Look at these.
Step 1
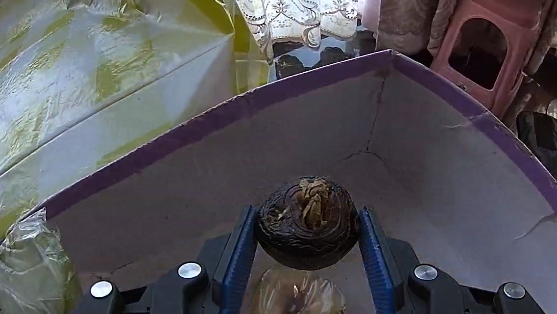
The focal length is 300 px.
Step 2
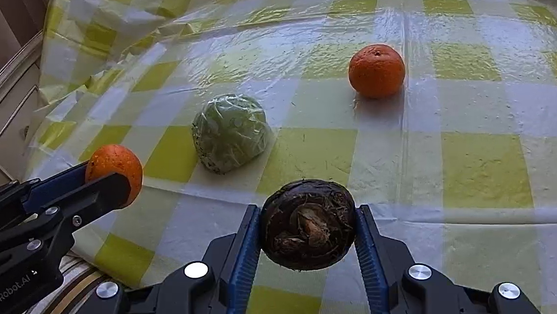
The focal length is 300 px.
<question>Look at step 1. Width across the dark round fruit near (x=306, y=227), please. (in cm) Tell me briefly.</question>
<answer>I'd put it at 4 cm.</answer>
